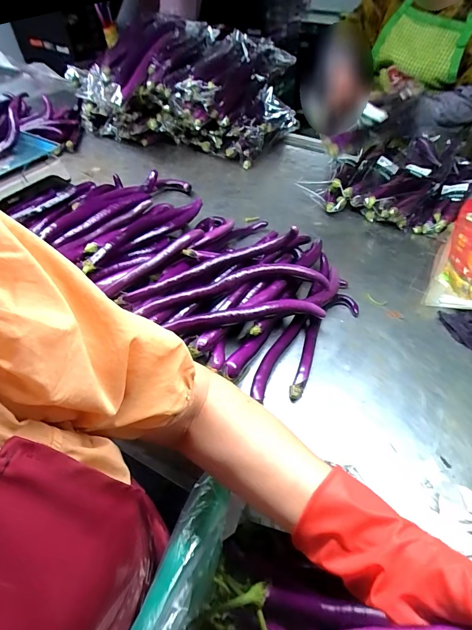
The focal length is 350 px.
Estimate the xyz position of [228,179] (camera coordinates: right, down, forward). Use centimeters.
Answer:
(-2.3, -42.1, 108.8)

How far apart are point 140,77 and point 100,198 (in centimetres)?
43.4

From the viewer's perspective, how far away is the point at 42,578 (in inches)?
7.21

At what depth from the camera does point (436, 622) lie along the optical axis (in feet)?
0.707

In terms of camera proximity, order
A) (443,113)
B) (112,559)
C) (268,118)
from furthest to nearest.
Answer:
(268,118) > (443,113) > (112,559)

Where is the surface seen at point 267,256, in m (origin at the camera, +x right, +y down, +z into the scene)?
(0.064, -0.117, 0.701)

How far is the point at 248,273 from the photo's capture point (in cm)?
65.5

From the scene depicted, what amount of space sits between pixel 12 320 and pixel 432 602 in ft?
0.965

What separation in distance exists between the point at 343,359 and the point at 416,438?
0.166m

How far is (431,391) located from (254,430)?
0.414 meters

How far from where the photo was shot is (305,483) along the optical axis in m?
0.281

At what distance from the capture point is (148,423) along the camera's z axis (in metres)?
0.275

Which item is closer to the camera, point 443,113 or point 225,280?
point 225,280

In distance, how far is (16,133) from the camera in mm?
898

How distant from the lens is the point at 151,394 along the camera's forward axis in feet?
0.879

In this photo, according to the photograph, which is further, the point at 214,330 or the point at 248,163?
the point at 248,163

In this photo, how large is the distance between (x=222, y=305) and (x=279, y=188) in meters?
0.520

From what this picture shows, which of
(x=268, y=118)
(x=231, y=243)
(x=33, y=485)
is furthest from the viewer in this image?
(x=268, y=118)

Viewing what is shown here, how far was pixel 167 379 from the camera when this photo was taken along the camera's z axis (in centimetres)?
27.7

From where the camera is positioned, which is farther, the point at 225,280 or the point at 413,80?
the point at 413,80

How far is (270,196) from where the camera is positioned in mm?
989

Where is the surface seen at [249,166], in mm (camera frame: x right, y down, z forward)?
(44, -469, 1106)

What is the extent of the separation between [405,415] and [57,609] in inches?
20.40
